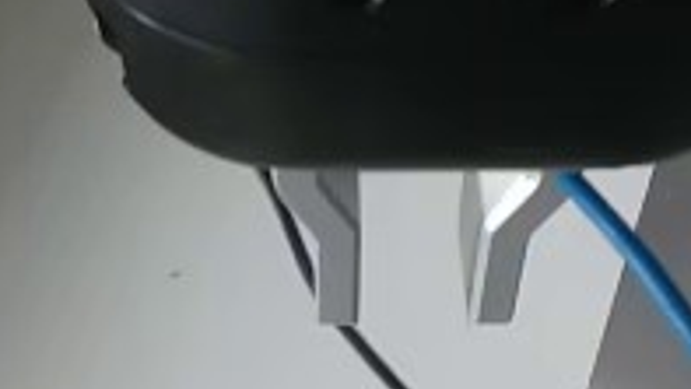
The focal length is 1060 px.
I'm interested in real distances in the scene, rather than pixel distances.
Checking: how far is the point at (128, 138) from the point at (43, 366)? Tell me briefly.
It comes to 0.42 m.
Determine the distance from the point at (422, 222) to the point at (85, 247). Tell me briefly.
0.58 m or so.
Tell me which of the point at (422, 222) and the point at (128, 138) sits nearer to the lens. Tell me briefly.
I'd say the point at (422, 222).
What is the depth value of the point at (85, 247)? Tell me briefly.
It's about 1.61 m away.
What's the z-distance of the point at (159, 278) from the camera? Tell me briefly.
It's roughly 1.48 m from the lens.
